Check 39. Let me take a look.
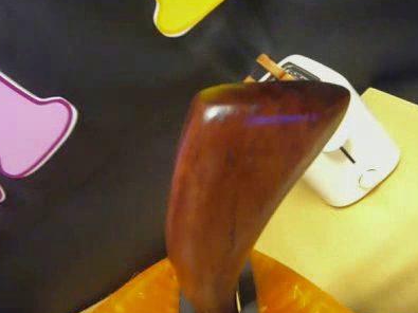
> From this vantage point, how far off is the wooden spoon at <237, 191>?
around 7.3 cm
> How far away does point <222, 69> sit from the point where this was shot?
around 48.8 cm
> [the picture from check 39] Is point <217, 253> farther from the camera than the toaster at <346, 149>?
no
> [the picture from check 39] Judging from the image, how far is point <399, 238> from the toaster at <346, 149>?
around 13.9 cm
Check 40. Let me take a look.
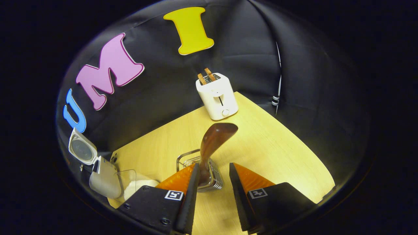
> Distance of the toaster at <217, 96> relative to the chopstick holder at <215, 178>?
around 28.2 cm
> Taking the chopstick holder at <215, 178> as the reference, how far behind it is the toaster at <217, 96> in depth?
around 17.9 cm
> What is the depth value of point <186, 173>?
around 11.4 cm
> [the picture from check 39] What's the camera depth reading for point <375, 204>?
around 40.6 cm
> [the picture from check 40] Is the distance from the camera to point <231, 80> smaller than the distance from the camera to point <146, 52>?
no
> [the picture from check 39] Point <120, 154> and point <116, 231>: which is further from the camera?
point <116, 231>
